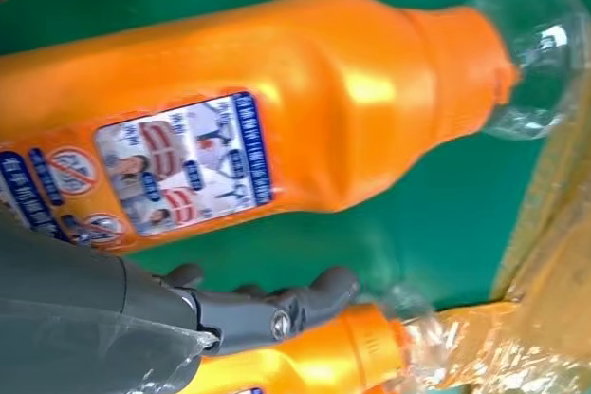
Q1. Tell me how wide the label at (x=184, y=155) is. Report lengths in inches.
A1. Probably around 2.4 inches.

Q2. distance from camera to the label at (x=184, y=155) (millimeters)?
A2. It's 158 millimeters away.

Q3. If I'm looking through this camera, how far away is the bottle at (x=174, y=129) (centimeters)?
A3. I'd say 15.1 centimeters.

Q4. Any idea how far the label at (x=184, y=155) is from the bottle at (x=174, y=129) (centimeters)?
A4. My estimate is 1.1 centimeters.

